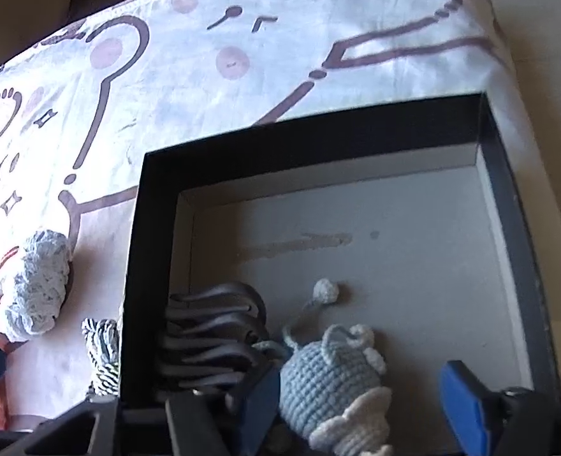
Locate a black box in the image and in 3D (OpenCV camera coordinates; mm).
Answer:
(151,219), at (-75, -6, 270)

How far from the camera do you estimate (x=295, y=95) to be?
0.353 m

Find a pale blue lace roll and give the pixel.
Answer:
(36, 291)

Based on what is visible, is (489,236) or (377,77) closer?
(489,236)

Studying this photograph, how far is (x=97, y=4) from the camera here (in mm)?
884

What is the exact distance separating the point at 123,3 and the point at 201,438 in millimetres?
546

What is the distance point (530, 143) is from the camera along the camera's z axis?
0.985 ft

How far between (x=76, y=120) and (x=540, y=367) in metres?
0.440

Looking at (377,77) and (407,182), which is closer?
(407,182)

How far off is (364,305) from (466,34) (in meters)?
0.239

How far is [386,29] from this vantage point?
1.187 feet

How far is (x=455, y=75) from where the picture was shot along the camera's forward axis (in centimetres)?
32.0

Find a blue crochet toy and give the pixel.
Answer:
(332, 377)

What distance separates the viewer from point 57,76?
489mm

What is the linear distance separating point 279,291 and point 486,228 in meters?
0.128

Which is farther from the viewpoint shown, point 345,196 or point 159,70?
point 159,70

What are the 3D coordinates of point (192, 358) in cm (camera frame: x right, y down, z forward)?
(-4.7, 6.6, 23.5)

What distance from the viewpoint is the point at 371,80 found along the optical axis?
0.339 meters

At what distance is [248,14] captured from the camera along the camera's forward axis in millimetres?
425

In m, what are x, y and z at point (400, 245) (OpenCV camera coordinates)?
(0.070, 0.010, 0.272)
